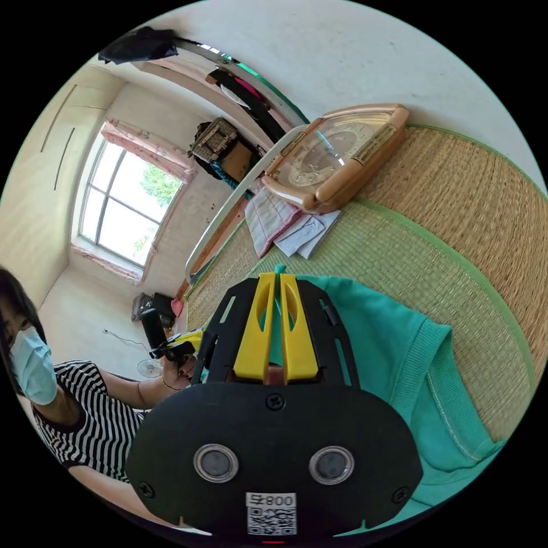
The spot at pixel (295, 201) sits one foot from the camera.
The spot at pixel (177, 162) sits six feet from the camera.
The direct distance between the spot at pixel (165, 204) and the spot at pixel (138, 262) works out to five feet.
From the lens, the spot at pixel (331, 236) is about one foot away.
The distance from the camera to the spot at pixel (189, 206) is eight feet.
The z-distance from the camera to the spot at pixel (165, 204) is eight feet.
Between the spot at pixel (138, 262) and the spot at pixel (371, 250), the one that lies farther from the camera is the spot at pixel (138, 262).
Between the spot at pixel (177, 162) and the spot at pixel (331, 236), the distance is nine feet.
